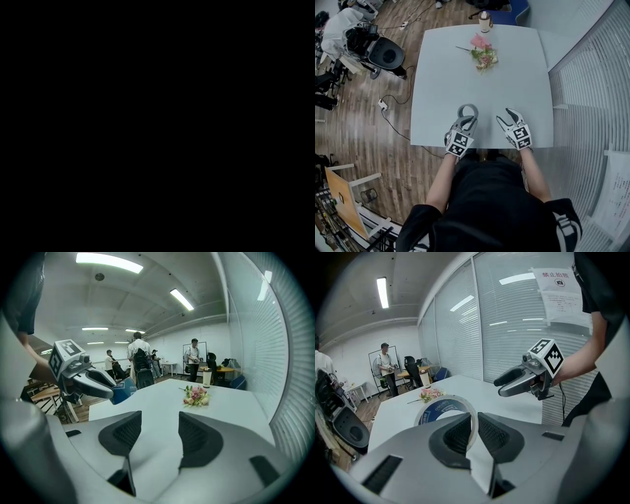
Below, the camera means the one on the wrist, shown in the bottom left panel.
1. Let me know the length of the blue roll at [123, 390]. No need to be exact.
The overall length of the blue roll at [123, 390] works out to 7 centimeters.
